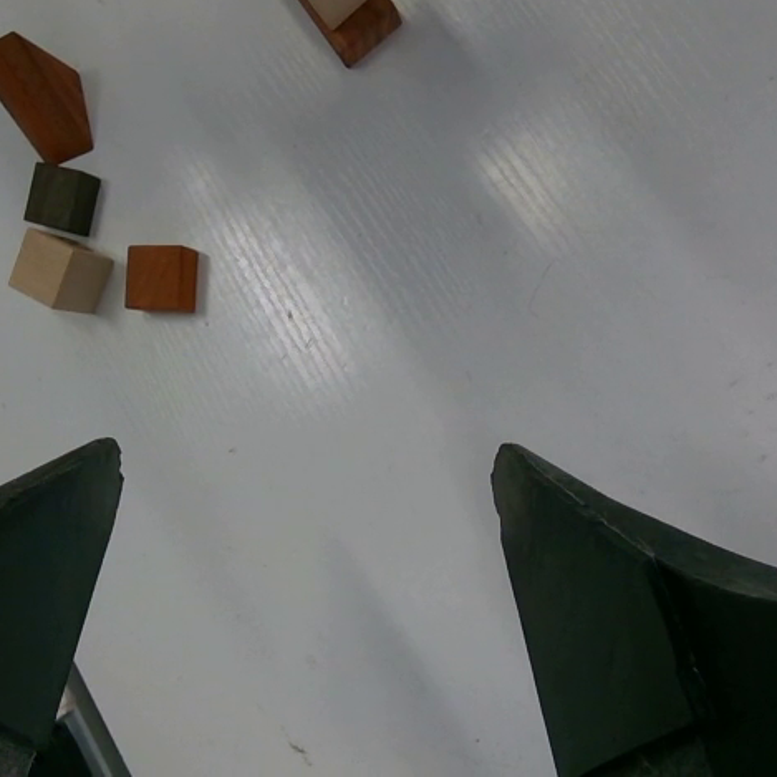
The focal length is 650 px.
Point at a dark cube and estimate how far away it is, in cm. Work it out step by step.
Location: (62, 197)
Opposite edges: (31, 192), (95, 206)
Apparent span = sqrt((95 - 31)^2 + (206 - 192)^2) = 66 px
Real span ≈ 3.3 cm
Distance = focal length * real span / apparent span = 650 * 3.3 / 66 = 32.5 cm
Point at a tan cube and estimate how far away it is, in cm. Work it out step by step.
Location: (58, 272)
Opposite edges: (50, 305), (72, 241)
Apparent span = sqrt((72 - 50)^2 + (305 - 241)^2) = 68 px
Real span ≈ 3.1 cm
Distance = focal length * real span / apparent span = 650 * 3.1 / 68 = 29.6 cm
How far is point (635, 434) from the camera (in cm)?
24.5
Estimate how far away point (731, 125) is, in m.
0.235
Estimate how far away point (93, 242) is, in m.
0.325
